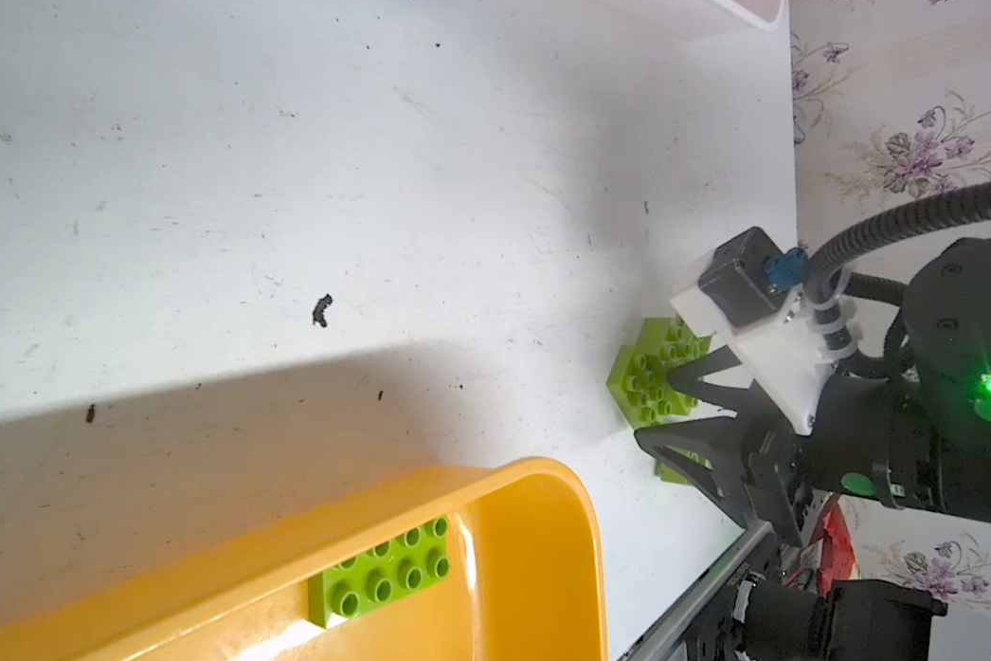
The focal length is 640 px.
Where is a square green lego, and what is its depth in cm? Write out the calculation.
Location: (405, 564)
Edge pixels: (308, 609), (446, 546)
Size in the image = √((446 − 308)² + (609 − 546)²) = 152 px
Real size ≈ 6.1 cm
Depth = focal length × real size ÷ size in the image = 640 × 6.1 ÷ 152 = 25.7 cm
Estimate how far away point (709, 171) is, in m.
0.515
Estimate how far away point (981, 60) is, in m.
0.648
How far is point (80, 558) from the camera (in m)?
0.184
